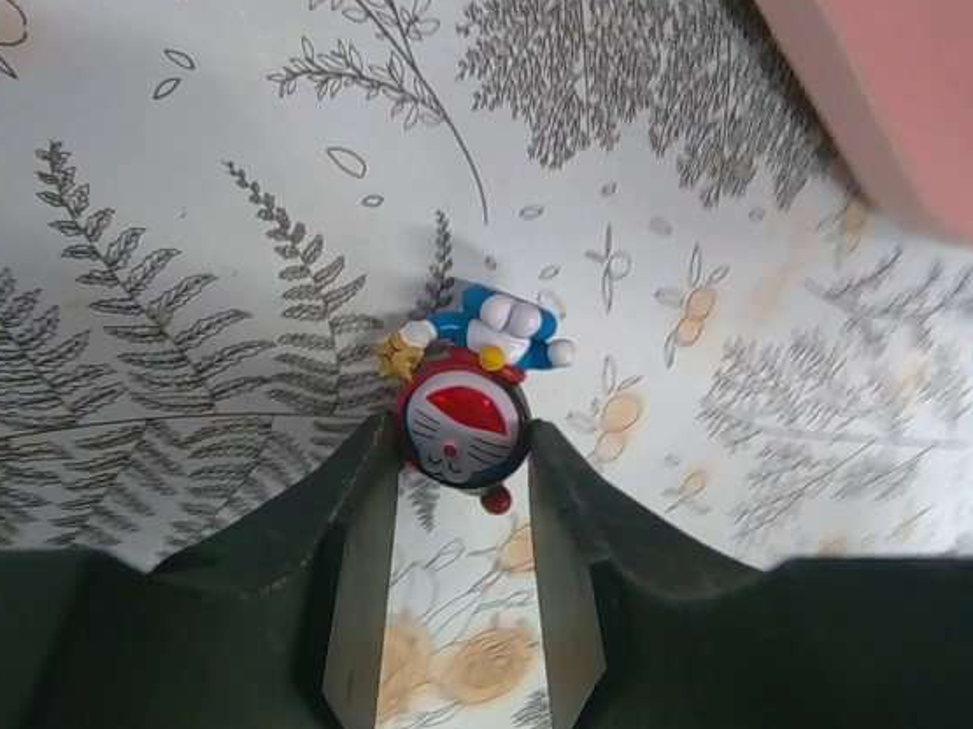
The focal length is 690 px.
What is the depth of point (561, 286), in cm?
16.5
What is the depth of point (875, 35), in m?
0.14
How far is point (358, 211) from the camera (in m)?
0.14
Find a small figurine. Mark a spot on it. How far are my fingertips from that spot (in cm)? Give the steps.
Where the fingertips would meet: at (462, 436), depth ≈ 14.9 cm
Small figurine: at (465, 409), depth ≈ 13.5 cm
Forward = object depth - fingertip depth = 13.5 - 14.9 = -1.4 cm
Right of the fingertips ≈ 0.1 cm
Down from the fingertips ≈ -0.7 cm
Total distance = sqrt(forward^2 + right^2 + down^2) = sqrt((-1.4)^2 + 0.1^2 + (-0.7)^2) = 1.6 cm
